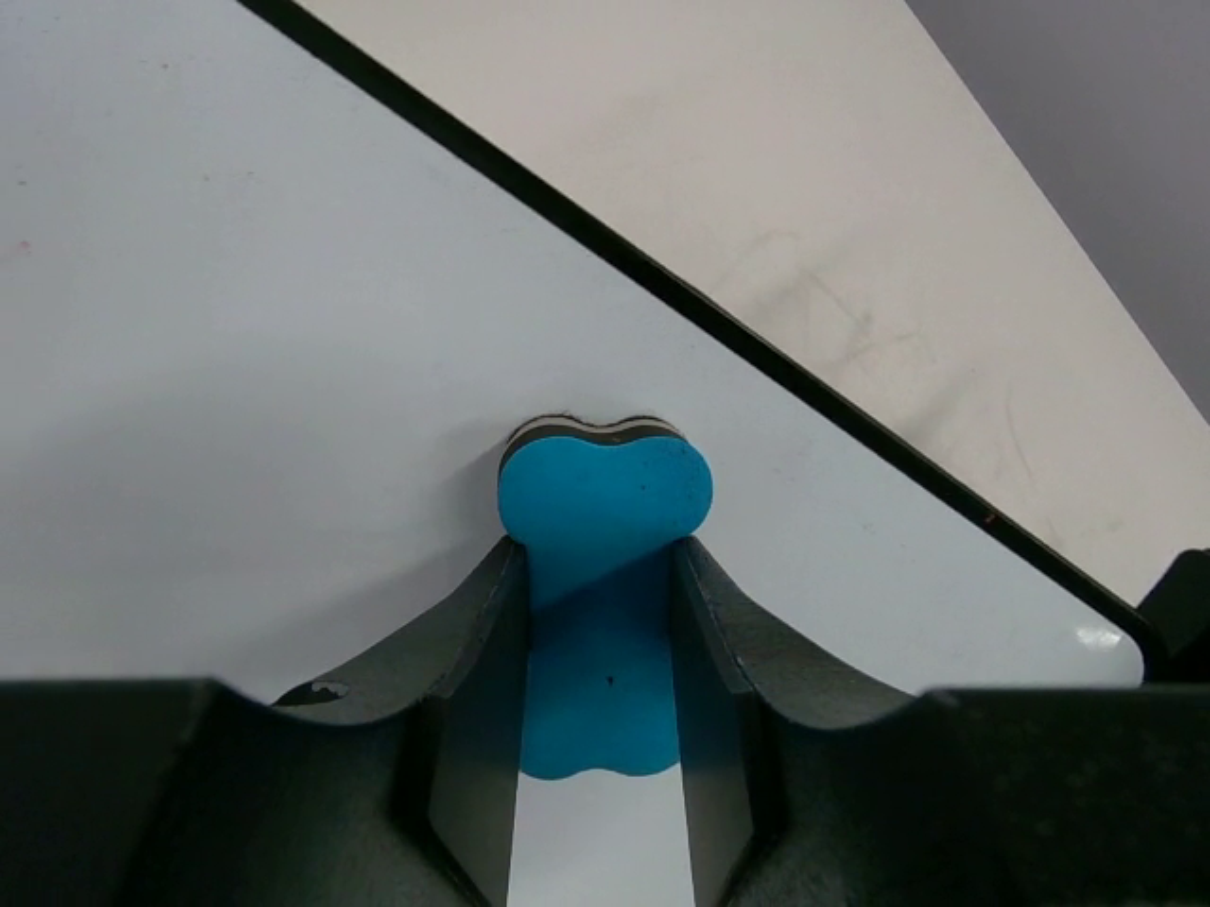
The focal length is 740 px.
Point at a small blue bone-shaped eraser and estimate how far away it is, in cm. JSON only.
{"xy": [598, 499], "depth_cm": 13.5}
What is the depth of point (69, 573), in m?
0.138
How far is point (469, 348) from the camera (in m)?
0.135
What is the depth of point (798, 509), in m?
0.150
